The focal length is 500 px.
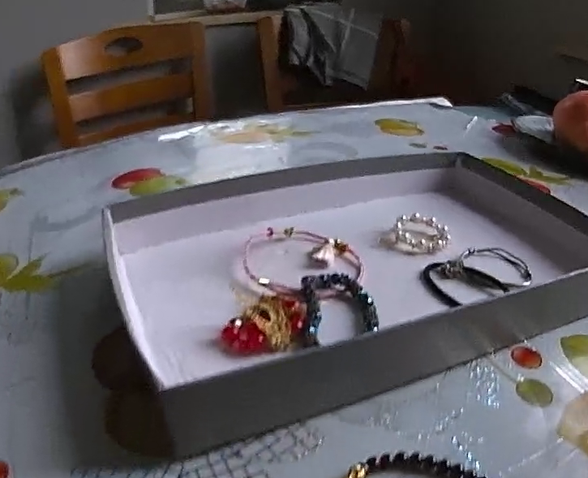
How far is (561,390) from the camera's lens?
0.671 ft

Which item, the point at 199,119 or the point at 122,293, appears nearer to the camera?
the point at 122,293

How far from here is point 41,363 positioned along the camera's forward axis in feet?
0.752

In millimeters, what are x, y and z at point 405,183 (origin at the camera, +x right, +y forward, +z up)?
(89, 400, 48)

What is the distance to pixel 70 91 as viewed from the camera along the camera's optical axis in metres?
1.146

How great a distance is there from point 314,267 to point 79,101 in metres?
1.047

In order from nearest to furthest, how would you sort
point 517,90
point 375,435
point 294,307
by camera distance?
1. point 375,435
2. point 294,307
3. point 517,90

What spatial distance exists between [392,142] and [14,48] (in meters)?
1.053

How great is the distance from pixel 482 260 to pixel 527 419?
0.138m

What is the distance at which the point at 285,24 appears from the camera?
1.208 m

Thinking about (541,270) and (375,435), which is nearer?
(375,435)

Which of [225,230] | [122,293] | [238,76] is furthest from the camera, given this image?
[238,76]

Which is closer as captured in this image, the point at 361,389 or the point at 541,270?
the point at 361,389

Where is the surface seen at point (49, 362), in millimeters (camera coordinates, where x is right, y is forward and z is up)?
(-126, 229, -58)

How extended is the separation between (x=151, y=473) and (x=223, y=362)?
66 mm

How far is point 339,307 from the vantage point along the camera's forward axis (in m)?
0.263

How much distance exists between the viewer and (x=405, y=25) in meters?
1.268

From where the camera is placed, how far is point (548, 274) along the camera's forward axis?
0.298 metres

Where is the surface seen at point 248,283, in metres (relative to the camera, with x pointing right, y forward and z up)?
(-0.026, 0.285, -0.025)

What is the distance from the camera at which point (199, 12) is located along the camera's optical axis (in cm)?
127.8

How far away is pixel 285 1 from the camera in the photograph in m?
1.381

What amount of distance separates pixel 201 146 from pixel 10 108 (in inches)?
35.09
